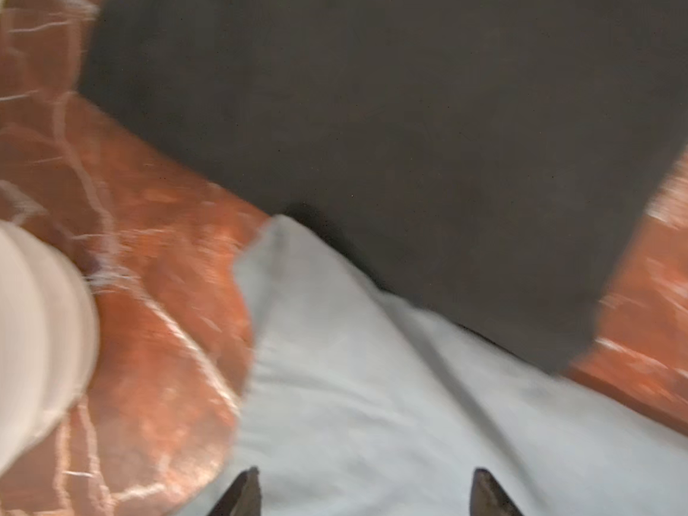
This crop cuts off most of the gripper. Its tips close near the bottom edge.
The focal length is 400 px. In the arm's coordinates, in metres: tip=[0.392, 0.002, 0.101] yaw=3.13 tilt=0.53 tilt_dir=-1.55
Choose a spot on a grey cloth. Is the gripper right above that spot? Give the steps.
Grey cloth: pixel (384, 404)
Where the gripper would land: (364, 407)
Error right in the image ≈ 0.009 m
Error up in the image ≈ 0.001 m
Image right, in the arm's axes = (cos(yaw), sin(yaw)) = (cos(3.13), sin(3.13)) = (-1.000, 0.012)
Image up, in the arm's axes = (-sin(yaw), cos(yaw)) = (-0.012, -1.000)
Move = error right · image right + error up · image up = 0.009 · (-1.000, 0.012) + 0.001 · (-0.012, -1.000) = (-0.009, -0.001) m
Target = tip + move = (0.392, 0.002) + (-0.009, -0.001) = (0.383, 0.001) m
Length of the move = √((-0.009)² + (-0.001)²) = 0.009 m
Lined up (within 0.02 m)? 0.009 < 0.02, so yes
